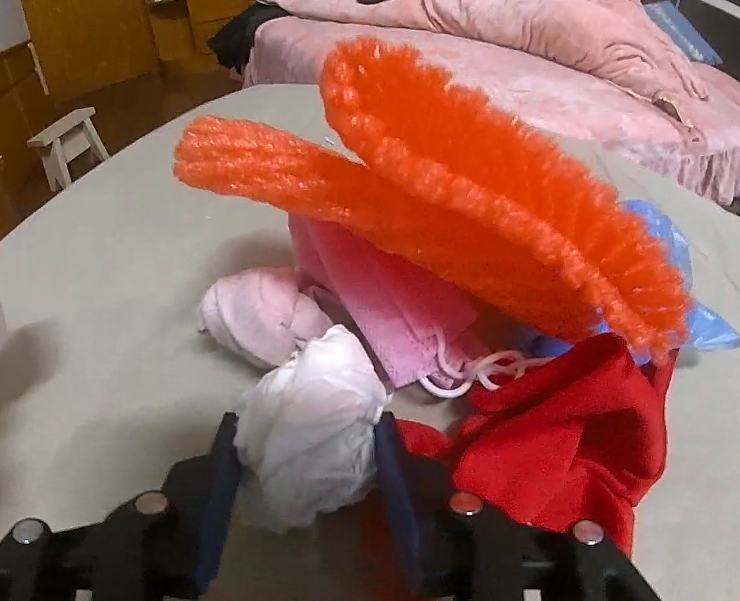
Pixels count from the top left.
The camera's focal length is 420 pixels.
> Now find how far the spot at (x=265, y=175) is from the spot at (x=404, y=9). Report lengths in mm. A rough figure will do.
roughly 1142 mm
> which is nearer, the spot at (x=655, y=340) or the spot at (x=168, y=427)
the spot at (x=655, y=340)
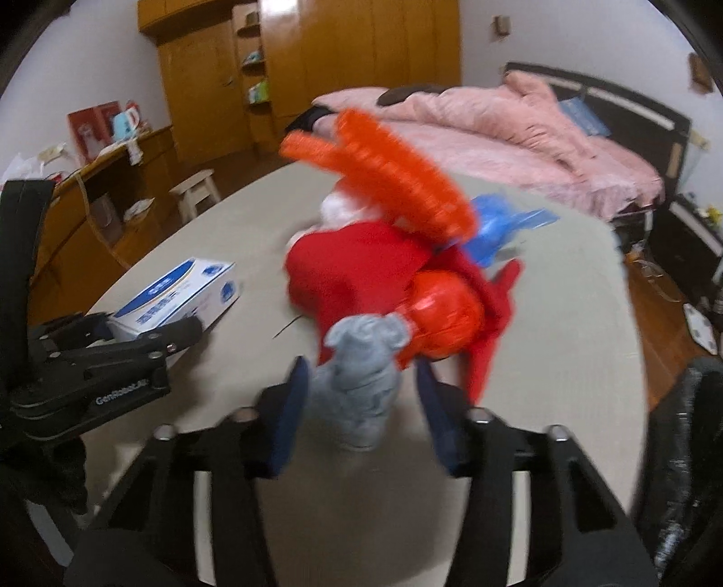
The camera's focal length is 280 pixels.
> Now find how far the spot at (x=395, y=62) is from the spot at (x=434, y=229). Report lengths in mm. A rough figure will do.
roughly 3327 mm
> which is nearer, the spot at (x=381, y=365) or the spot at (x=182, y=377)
the spot at (x=381, y=365)
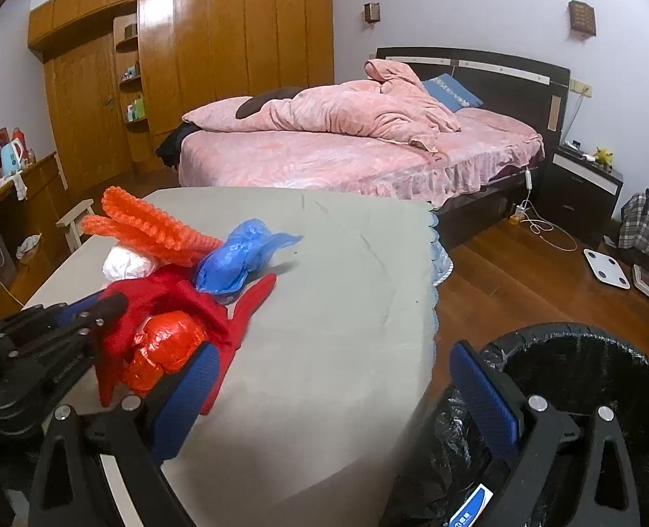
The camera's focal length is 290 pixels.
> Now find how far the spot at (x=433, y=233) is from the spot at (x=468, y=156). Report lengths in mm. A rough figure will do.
roughly 804 mm
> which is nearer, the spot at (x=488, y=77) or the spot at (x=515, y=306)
the spot at (x=515, y=306)
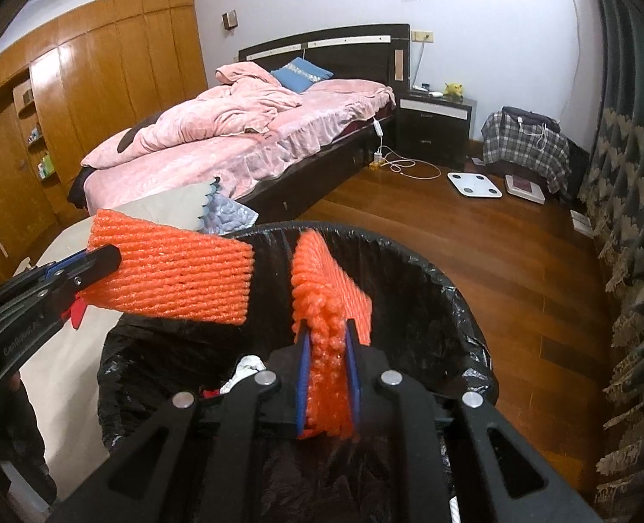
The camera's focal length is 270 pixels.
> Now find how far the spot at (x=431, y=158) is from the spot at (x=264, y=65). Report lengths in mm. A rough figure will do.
roughly 1957 mm
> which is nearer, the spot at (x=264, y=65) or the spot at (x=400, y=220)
the spot at (x=400, y=220)
